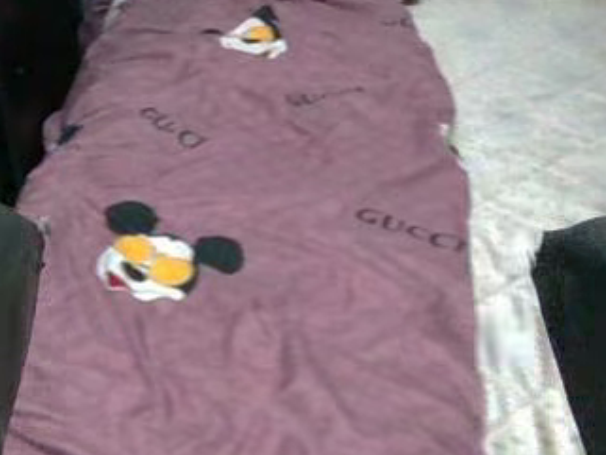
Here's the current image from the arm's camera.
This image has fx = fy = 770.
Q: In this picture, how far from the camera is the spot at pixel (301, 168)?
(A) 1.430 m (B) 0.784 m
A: B
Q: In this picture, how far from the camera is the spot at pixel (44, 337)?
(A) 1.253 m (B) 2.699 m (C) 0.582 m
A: C
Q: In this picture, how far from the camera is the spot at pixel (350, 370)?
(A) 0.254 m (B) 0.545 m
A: B
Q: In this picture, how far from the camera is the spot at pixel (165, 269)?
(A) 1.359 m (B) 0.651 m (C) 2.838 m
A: B
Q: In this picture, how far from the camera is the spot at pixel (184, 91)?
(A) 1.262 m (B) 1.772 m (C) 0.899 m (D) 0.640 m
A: C
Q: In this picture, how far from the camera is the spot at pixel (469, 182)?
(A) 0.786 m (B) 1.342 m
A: A
